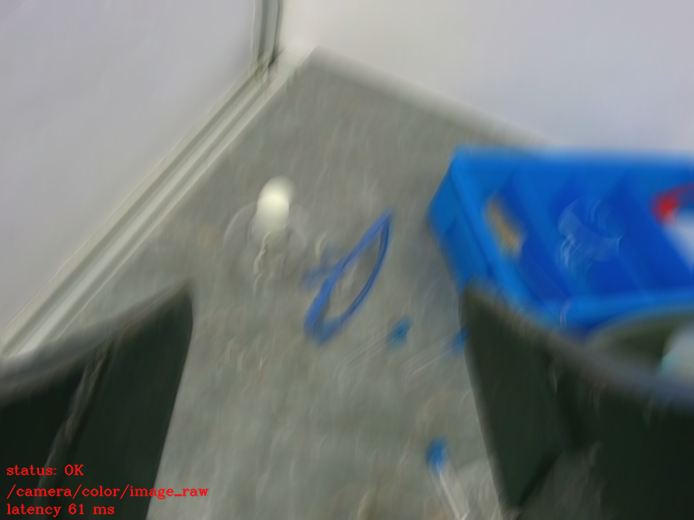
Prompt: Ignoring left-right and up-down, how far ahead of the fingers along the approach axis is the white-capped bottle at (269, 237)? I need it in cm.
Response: 18.5 cm

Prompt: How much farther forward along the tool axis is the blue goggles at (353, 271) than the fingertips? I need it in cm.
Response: 20.4 cm

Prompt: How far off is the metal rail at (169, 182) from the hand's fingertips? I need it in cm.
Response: 44.2 cm

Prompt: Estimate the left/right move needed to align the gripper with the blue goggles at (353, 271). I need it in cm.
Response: 2.4 cm to the right

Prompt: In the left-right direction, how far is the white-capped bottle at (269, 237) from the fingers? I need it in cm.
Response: 5.3 cm to the left

